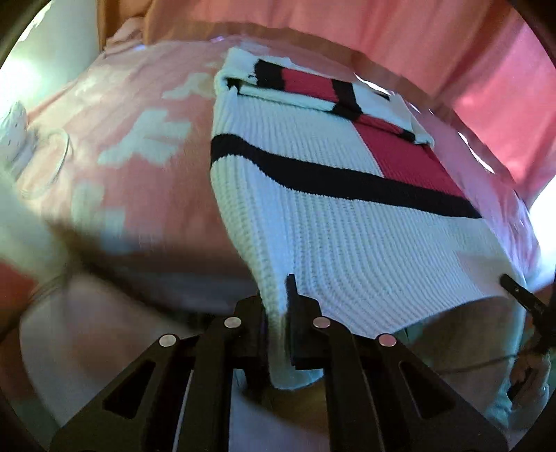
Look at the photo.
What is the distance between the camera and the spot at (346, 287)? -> ~14.7 cm.
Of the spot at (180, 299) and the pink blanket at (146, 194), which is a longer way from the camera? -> The pink blanket at (146, 194).
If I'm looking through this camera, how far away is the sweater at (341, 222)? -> ~17.9 cm.
